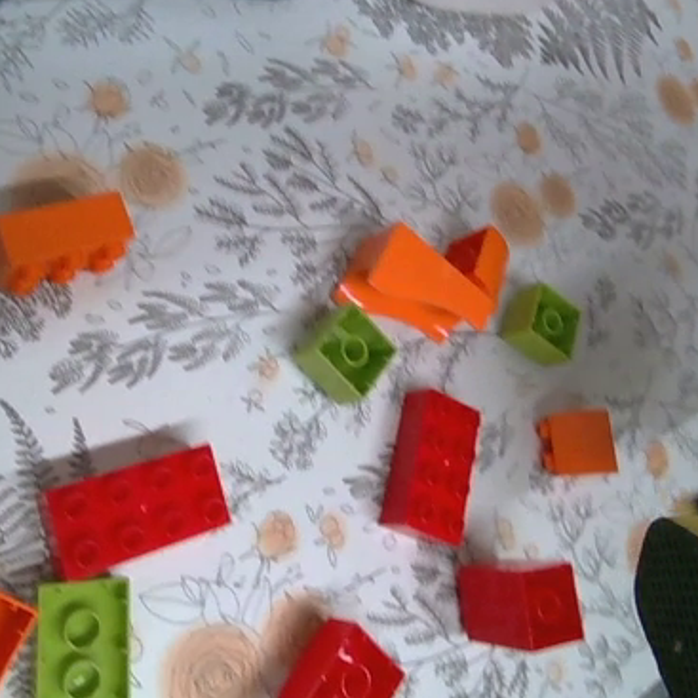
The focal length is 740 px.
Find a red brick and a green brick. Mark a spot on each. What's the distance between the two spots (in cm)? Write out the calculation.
Red brick: at (135, 508), depth ≈ 26.2 cm
Green brick: at (80, 655), depth ≈ 25.0 cm
Gap in the image plane ≈ 5.0 cm
Depth gap = 26.2 - 25.0 = 1.2 cm
Total distance = √(gap in the image plane² + depth gap²) = √(5.0² + 1.2²) = 5.1 cm
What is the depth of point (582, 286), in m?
0.436
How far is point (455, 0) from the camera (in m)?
0.424
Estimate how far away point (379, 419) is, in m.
0.344
